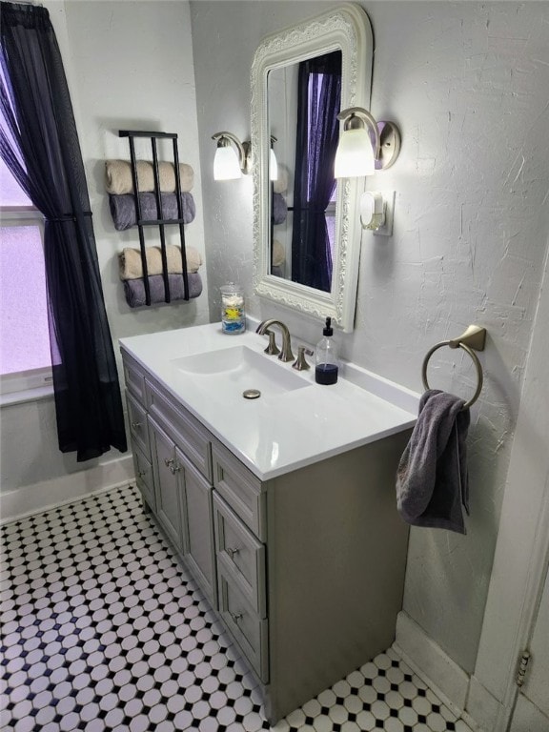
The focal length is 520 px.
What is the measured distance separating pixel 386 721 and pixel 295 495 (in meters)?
0.76

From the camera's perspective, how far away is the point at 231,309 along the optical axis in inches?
82.9

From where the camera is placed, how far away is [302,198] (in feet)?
5.57

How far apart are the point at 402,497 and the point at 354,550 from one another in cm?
29

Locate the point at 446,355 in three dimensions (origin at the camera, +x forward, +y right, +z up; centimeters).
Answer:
(129, 43, 3)

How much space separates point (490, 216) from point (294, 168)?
77cm

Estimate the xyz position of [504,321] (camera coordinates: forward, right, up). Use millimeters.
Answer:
(1137, 508, 98)

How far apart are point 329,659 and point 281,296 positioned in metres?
1.17

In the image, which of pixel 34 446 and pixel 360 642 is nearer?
pixel 360 642

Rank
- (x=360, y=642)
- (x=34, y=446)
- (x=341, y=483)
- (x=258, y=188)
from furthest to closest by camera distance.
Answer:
1. (x=34, y=446)
2. (x=258, y=188)
3. (x=360, y=642)
4. (x=341, y=483)

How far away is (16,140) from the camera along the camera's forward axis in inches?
72.7

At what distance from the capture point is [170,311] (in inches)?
94.7

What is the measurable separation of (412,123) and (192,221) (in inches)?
49.5

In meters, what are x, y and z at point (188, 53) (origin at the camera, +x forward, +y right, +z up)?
(2.15, -0.36, 1.30)

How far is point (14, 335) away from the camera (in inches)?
85.4

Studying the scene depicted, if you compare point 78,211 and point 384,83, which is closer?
point 384,83

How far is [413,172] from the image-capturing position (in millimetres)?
1290

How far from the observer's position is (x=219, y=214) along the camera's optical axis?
2225mm

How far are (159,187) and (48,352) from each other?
860mm

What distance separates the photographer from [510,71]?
1.03m

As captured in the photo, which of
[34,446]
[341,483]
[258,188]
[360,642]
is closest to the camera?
[341,483]

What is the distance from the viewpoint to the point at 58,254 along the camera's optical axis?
2.01 metres

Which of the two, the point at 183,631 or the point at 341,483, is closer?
the point at 341,483
